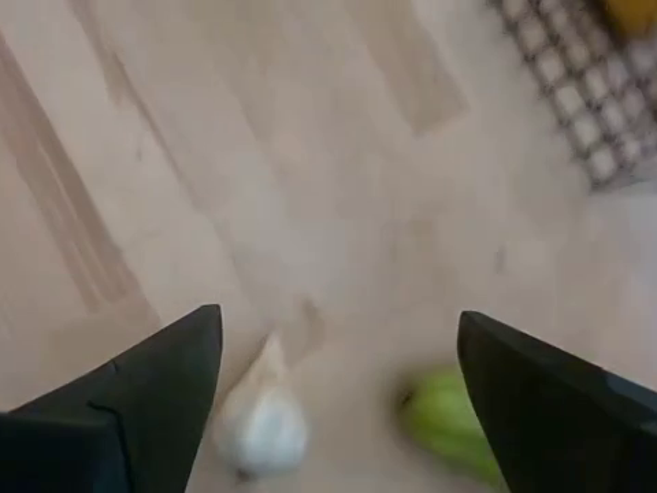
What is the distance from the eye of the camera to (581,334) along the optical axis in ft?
0.993

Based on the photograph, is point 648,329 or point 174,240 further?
point 648,329

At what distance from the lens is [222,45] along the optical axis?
0.262m

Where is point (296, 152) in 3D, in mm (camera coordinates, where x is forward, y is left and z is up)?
(266, 20, 56)

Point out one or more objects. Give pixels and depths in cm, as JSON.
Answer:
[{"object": "garlic", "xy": [262, 427], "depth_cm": 20.3}]

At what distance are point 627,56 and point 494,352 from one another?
369 millimetres

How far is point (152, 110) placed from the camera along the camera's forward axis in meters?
0.245

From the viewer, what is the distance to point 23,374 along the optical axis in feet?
0.682

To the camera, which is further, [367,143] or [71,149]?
[367,143]

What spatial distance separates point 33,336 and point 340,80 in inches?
8.92

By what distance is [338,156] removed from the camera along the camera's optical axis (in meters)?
0.273

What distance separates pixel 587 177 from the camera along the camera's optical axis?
1.067 feet

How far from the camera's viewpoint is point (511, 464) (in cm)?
8.7

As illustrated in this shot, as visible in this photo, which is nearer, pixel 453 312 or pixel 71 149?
pixel 71 149

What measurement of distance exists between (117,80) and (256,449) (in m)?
0.210

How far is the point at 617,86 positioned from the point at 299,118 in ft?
0.832

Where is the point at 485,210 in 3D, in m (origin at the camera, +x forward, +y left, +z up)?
(0.297, -0.103, 0.024)

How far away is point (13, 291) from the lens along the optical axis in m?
0.212
